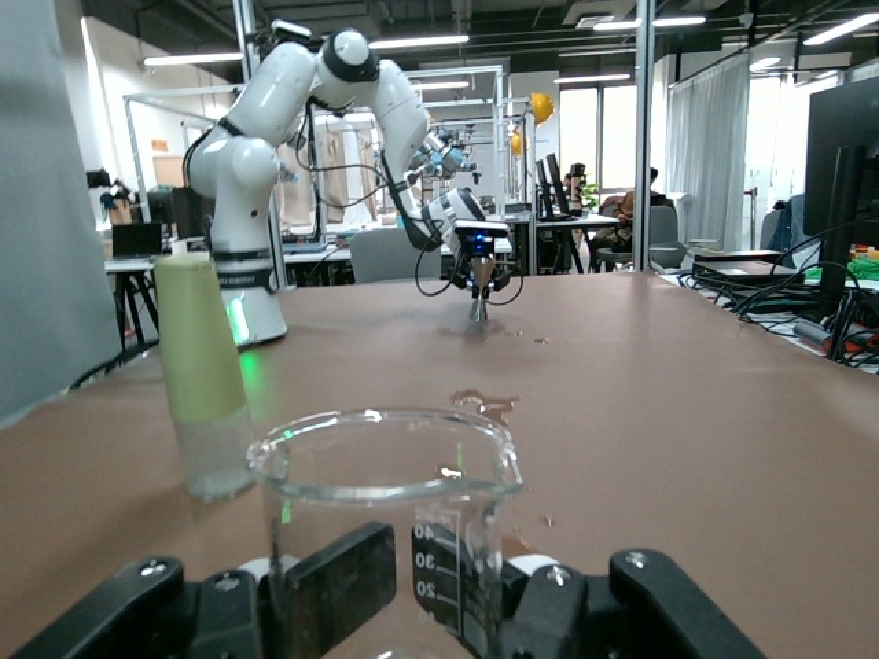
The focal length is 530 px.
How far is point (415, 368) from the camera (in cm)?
87.7
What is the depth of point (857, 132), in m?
1.020
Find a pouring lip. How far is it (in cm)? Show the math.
Location: (508, 483)
Opposite edges: (247, 456), (515, 456)
Size in the image = 515 − 247 = 268 px
Real size ≈ 6.0 cm
Depth = focal length × real size ÷ size in the image = 530 × 6.0 ÷ 268 = 11.9 cm
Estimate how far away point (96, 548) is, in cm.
45.8
